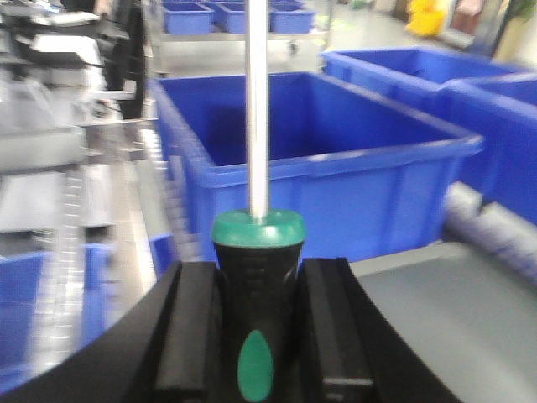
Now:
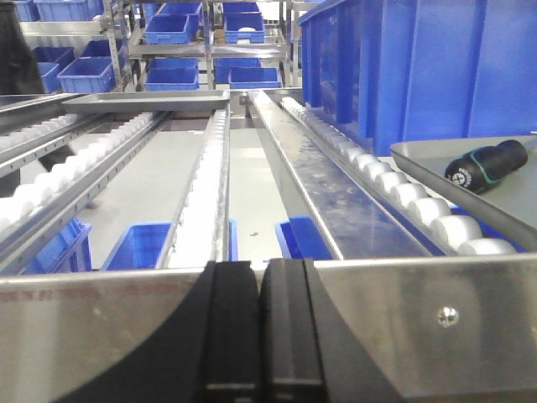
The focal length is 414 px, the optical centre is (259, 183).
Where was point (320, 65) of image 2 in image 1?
[166, 148]
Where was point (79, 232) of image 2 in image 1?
out of view
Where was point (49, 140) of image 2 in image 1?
out of view
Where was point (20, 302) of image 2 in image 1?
out of view
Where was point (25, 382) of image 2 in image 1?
out of view
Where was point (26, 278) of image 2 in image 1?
out of view
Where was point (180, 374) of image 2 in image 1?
on the gripper
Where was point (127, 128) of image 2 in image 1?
out of view
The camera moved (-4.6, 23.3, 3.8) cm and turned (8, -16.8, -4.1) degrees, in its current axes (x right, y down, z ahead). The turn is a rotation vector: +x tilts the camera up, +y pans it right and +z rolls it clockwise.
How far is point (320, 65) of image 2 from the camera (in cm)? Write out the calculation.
Match in image 1: (166, 148)
Lens distortion: small
With the camera's turn undone = (166, 148) rotated by (-8, 16.8, 4.1) degrees = (290, 204)
Parallax in y = 204 - 65 = 139 px
Pixels from centre = 204 - 183 = 21 px
Depth = (focal length × move down - pixels from centre × move ahead) / parallax = (414 × 23.3 - 21 × 3.8) / 139 = (9646.2 - 79.8) / 139 = 9566.4 / 139 = 68.8 cm
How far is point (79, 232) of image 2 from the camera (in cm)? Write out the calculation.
Match in image 1: out of view, so can't triangulate
Depth ≈ 115.1 cm
